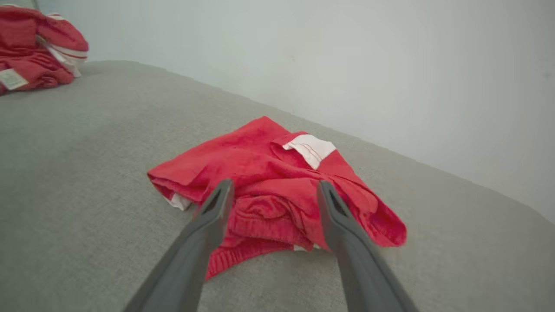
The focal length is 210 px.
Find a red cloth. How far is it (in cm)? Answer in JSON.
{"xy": [274, 215], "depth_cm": 13.4}
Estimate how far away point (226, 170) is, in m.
0.142
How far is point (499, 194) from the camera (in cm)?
35.5
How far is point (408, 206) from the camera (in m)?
0.255
